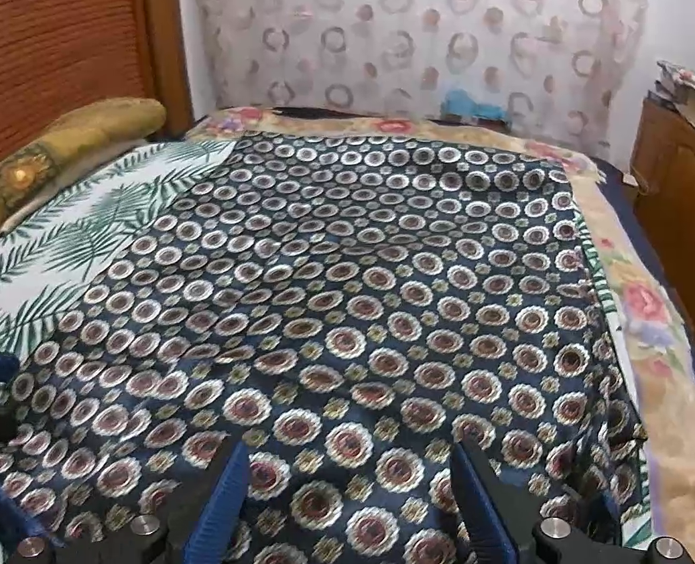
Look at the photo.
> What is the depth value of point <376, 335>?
About 17.7 cm.
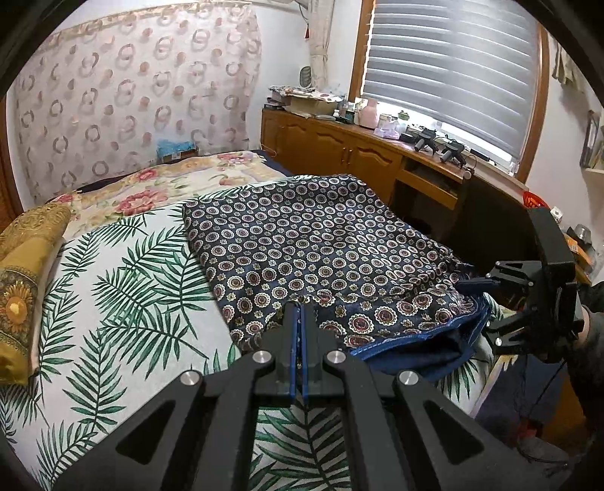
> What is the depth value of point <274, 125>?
About 191.5 cm.
